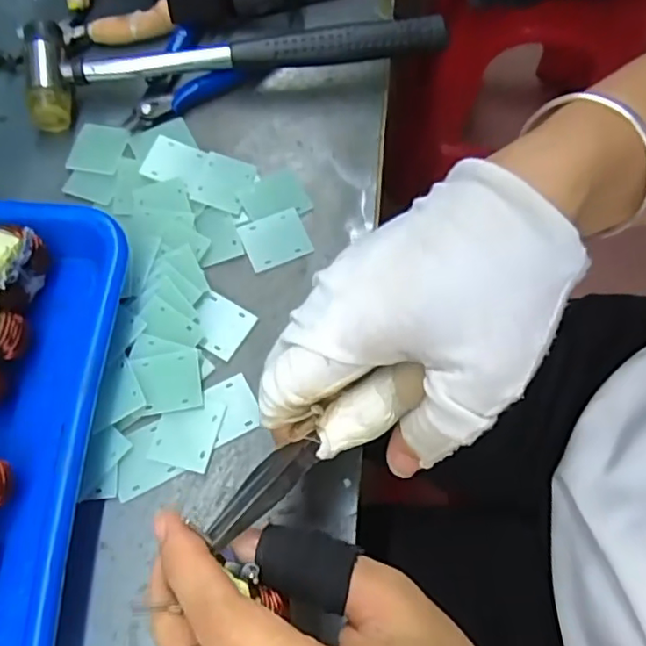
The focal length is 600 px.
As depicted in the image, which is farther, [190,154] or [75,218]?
[190,154]

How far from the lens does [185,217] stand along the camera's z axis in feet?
1.080

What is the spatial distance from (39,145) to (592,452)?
391mm

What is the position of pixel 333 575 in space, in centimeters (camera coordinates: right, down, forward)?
(0.4, 8.5, 19.7)

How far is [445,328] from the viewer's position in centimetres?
19.0

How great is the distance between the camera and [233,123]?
36.6 centimetres

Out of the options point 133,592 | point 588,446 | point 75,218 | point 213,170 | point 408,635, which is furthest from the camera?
point 588,446

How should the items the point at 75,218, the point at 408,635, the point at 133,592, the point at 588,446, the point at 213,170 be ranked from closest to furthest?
the point at 408,635
the point at 133,592
the point at 75,218
the point at 213,170
the point at 588,446

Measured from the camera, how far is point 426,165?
47.66 inches

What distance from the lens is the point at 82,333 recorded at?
0.301 metres

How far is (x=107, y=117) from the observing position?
37.1 centimetres

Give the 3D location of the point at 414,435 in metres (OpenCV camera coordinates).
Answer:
(0.032, 0.040, 0.210)

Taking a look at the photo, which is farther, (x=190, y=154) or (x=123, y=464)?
(x=190, y=154)

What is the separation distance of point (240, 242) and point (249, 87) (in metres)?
0.113

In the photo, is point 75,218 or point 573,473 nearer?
point 75,218

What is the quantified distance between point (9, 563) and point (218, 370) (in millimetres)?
126

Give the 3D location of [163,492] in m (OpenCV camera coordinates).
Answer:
(-0.075, 0.080, 0.275)

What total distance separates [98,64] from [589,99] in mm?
271

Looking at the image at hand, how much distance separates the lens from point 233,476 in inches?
10.98

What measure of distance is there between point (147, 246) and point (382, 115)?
0.545ft

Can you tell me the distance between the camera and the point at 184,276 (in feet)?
1.027

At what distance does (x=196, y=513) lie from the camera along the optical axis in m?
0.272
